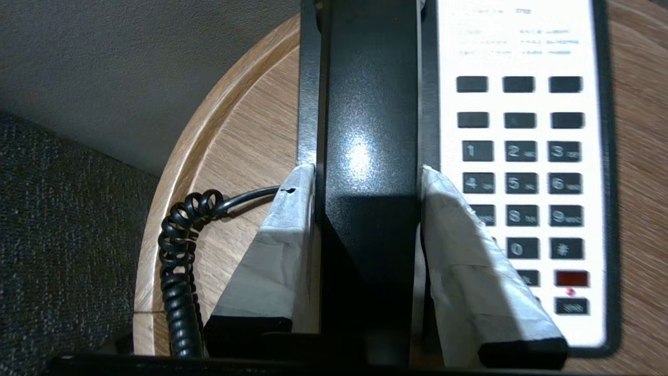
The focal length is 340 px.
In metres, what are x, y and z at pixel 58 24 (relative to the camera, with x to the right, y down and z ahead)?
(-0.236, -0.142, 0.288)

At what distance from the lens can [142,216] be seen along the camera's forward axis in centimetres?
53.0

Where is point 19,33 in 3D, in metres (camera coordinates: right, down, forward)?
(-0.267, -0.133, 0.286)

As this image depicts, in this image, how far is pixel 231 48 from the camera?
381mm

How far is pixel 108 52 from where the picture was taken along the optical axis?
33.4cm

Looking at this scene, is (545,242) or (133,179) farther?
(133,179)

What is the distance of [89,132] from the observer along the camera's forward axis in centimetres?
44.3

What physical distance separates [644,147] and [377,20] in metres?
0.222

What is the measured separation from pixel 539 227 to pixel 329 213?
0.113 meters

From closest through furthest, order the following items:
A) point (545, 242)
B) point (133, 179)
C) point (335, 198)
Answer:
point (335, 198), point (545, 242), point (133, 179)

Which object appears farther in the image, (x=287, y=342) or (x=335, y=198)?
(x=335, y=198)

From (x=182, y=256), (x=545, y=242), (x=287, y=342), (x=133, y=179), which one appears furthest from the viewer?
(x=133, y=179)

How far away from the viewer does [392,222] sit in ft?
0.322

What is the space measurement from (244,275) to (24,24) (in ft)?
1.156

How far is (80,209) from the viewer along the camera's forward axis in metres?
0.401

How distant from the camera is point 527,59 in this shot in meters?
0.170

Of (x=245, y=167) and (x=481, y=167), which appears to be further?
(x=245, y=167)

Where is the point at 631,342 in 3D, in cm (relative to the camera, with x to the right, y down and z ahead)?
(16.9, 8.7, 19.8)

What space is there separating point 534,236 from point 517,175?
29mm

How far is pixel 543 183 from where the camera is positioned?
16.0cm

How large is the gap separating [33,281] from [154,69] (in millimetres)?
240

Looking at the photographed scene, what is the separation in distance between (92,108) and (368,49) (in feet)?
1.391

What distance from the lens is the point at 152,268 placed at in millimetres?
198
